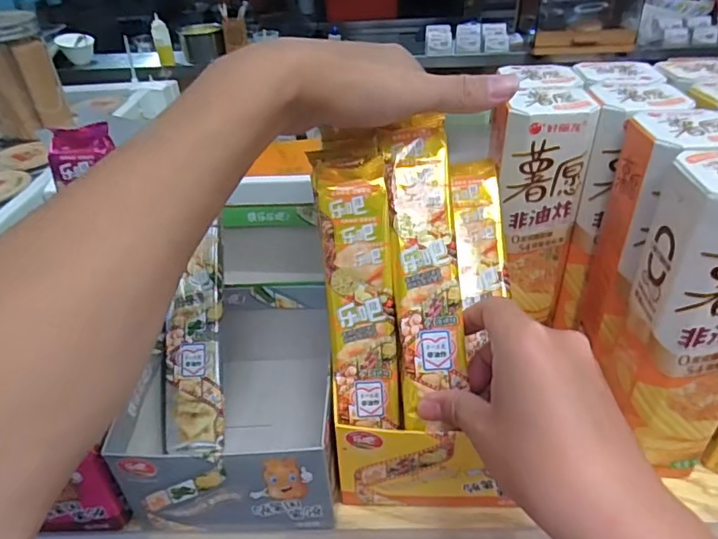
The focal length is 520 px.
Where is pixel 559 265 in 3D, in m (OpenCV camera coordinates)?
(0.164, -0.004, 0.425)

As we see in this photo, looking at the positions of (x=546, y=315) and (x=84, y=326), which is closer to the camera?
(x=84, y=326)

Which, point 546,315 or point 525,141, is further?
point 546,315

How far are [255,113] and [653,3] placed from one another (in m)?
2.59

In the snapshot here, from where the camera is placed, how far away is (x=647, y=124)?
31.4 cm

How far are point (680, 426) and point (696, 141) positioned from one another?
0.561ft

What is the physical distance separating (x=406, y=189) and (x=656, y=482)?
0.20m

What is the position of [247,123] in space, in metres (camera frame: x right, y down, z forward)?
(-0.052, -0.069, 0.244)

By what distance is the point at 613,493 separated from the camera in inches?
7.95

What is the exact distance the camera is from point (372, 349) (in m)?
0.33

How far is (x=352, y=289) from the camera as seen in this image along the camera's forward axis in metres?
0.32

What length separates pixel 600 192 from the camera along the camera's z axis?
376 millimetres

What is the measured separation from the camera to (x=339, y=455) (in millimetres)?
318

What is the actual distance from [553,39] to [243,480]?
227.5cm

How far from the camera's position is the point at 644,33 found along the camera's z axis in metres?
2.15

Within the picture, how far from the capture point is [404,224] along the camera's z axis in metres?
0.32

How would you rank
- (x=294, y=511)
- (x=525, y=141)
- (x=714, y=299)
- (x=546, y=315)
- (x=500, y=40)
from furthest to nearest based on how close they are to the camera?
(x=500, y=40), (x=546, y=315), (x=525, y=141), (x=294, y=511), (x=714, y=299)

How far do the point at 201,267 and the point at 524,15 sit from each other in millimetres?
2328

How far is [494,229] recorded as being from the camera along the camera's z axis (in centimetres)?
36.7

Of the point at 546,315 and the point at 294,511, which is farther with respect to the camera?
the point at 546,315

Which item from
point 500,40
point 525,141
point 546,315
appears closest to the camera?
point 525,141

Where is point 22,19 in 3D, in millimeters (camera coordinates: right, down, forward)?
(-402, -298, 619)

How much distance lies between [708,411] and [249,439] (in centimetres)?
30.5
